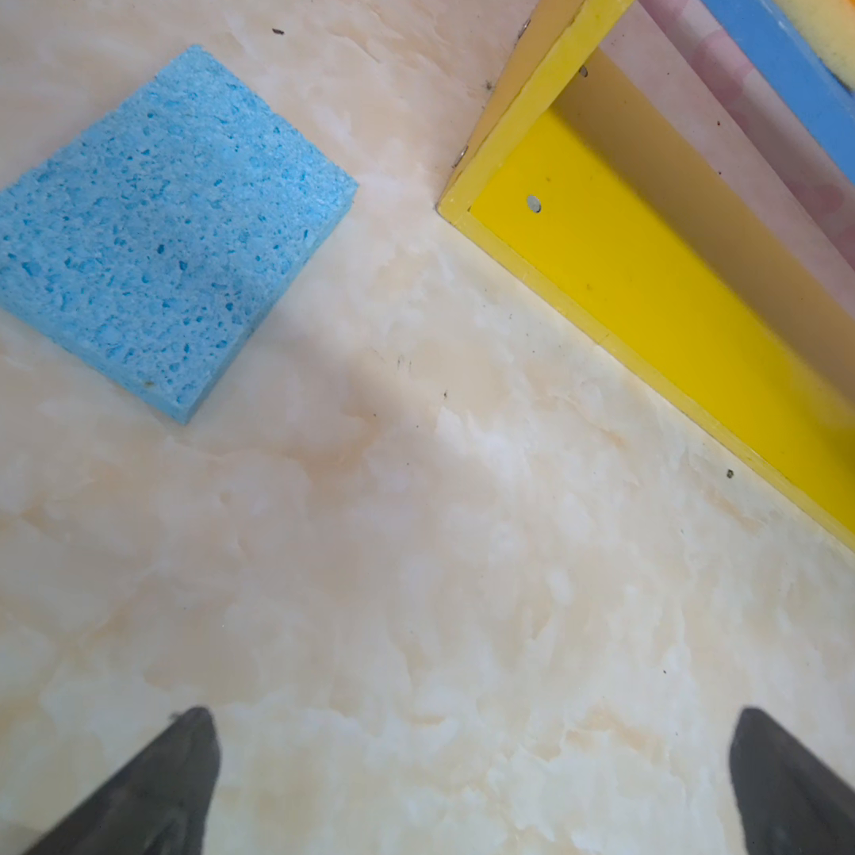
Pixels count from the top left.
Relative to my gripper, is the blue sponge at (142, 248) on the left or the right?
Answer: left
Based on the wrist camera, what up or down move of the end effector aligns it with the blue sponge at (142, 248), in cm? Positive means down.
Answer: -6.1
how much further forward from fingertips to the blue sponge at (142, 248)
Answer in cm.
Answer: 12.1
